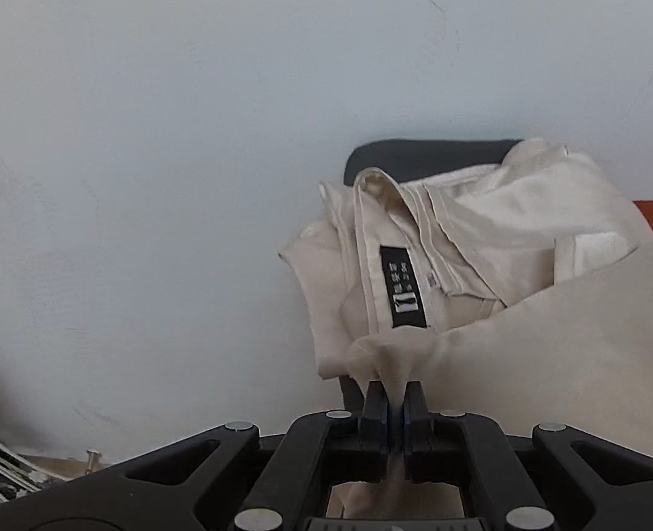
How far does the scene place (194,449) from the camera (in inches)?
3.46

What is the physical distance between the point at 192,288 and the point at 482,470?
0.567 metres

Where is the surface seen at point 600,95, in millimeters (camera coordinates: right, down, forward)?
(273, -179, 392)

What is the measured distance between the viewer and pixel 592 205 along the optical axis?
0.918 feet

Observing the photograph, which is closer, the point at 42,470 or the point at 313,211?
the point at 313,211

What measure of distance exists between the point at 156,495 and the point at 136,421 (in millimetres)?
953

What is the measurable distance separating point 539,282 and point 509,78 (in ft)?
0.802

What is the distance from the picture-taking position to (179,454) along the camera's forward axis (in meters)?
0.085

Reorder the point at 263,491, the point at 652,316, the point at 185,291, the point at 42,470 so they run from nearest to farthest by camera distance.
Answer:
1. the point at 263,491
2. the point at 652,316
3. the point at 185,291
4. the point at 42,470

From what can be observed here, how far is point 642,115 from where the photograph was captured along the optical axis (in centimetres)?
40.1

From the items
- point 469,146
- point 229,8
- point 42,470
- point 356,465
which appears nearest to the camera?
point 356,465

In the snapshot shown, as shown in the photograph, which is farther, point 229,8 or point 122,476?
point 229,8

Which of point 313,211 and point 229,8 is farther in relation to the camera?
point 313,211

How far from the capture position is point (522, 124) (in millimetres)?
425

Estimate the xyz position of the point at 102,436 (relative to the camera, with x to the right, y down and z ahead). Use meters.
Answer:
(-0.545, 0.389, 0.957)

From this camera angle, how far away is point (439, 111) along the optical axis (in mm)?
421

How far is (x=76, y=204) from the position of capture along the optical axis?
1.631 ft

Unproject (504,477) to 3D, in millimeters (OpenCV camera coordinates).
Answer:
(31, 38, 72)

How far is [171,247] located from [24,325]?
0.368m

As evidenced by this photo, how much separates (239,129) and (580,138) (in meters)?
0.354

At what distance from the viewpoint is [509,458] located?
80 millimetres

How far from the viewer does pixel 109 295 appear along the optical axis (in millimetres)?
611

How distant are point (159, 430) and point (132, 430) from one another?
0.075 metres
